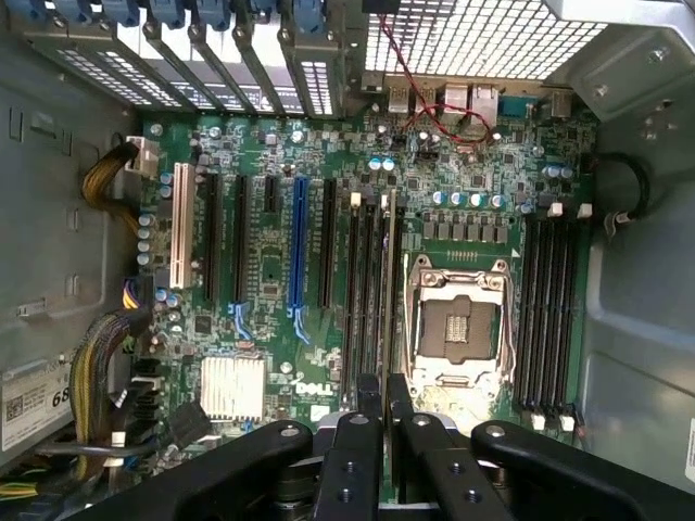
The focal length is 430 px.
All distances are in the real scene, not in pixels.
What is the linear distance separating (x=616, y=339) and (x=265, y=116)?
0.276m

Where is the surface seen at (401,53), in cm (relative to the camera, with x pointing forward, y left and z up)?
(23.2, -3.0, 11.6)

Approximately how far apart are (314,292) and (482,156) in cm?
15.2

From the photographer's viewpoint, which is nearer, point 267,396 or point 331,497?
point 331,497

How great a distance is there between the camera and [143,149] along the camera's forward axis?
0.277 metres

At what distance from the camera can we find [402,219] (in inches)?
11.56

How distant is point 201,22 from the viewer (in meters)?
0.186

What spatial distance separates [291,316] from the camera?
29.2 cm

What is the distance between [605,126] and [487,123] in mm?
89

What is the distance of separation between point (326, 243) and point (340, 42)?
0.135 m

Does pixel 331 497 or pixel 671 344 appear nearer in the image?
pixel 331 497

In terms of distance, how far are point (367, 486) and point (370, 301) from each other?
22.4 centimetres

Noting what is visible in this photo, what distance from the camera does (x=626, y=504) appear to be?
7.5 centimetres

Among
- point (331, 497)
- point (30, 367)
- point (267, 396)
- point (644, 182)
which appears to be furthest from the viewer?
point (267, 396)

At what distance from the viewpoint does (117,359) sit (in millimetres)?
297

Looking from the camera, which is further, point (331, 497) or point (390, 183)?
point (390, 183)

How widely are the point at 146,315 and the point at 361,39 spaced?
0.636ft

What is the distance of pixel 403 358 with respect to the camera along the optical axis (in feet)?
0.996

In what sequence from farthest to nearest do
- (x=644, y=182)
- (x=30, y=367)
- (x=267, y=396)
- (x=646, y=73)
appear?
(x=267, y=396) > (x=644, y=182) > (x=30, y=367) > (x=646, y=73)

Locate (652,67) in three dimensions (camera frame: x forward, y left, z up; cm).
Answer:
(19.1, -13.8, 8.9)

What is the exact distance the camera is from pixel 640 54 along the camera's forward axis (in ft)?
0.624

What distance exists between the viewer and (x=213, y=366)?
0.297 meters

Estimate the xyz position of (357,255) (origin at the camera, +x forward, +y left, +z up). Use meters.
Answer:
(0.300, -0.008, 0.007)
